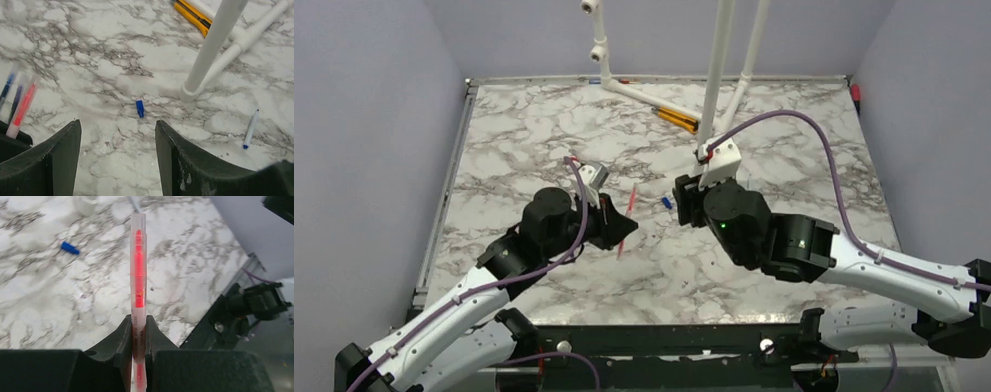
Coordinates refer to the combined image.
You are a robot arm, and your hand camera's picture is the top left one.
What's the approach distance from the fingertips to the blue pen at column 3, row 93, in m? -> 0.236 m.
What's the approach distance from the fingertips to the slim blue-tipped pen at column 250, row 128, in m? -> 0.155 m.
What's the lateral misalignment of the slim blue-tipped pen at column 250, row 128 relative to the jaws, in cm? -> Right: 24.5 cm.
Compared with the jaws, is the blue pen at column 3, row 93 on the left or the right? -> Left.
